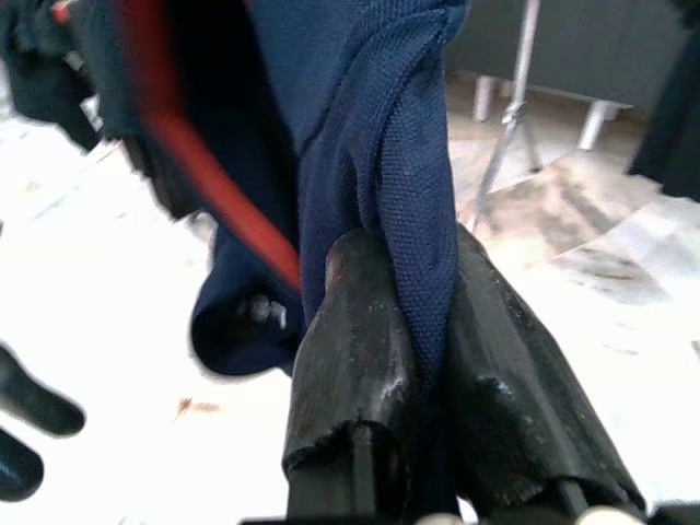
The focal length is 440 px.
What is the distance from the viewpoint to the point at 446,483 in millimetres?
61

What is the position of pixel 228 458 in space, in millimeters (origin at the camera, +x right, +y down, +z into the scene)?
(-232, 381, 819)

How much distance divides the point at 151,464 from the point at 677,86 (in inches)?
49.79

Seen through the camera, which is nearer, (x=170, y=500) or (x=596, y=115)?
(x=170, y=500)

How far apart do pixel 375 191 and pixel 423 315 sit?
21 millimetres

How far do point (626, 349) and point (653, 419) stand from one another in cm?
14.6

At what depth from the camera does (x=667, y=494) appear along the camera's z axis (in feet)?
2.371

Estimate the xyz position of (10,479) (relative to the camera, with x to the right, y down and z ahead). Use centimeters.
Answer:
(-13.4, 8.8, 17.1)

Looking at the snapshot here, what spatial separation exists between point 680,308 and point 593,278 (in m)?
0.181

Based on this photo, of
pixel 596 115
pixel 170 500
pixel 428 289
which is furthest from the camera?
pixel 596 115

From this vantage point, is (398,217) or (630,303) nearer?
(398,217)

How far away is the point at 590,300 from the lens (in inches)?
39.08

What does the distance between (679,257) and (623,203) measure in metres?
0.217

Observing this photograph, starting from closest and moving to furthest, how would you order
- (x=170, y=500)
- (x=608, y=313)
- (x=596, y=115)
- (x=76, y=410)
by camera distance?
(x=76, y=410) → (x=170, y=500) → (x=608, y=313) → (x=596, y=115)

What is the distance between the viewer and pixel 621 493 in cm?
6.2

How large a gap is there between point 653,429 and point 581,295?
0.307m

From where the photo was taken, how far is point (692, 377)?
852mm

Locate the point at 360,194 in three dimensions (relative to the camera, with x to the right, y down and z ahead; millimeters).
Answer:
(1, -10, 73)

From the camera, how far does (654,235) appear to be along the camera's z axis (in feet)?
3.664

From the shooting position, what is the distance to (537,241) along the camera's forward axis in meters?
1.136

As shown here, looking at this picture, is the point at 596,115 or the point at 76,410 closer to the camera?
the point at 76,410

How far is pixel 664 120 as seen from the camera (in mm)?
930

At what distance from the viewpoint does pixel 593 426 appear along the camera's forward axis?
0.214 feet
